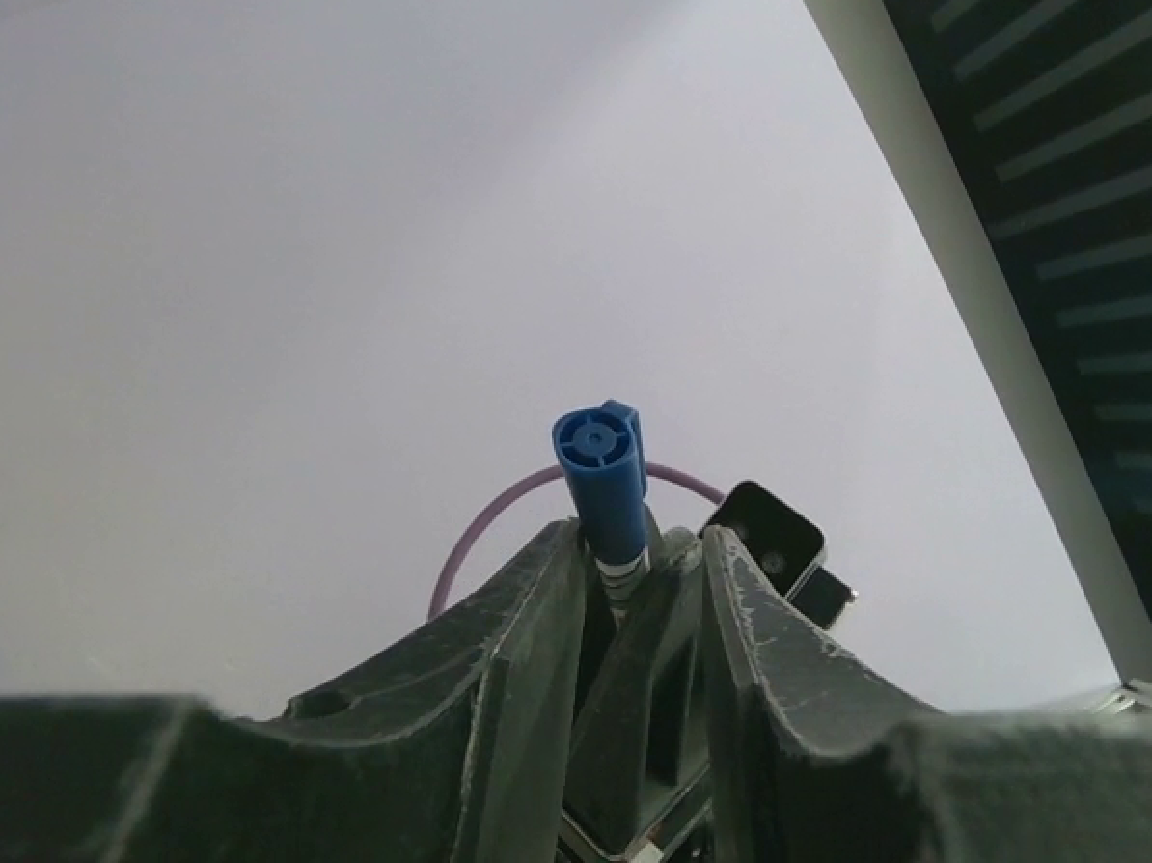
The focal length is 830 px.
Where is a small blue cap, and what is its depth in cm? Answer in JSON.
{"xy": [595, 433], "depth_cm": 12.1}
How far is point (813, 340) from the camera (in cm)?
81.1
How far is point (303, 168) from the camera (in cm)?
73.0
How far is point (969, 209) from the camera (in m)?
2.444
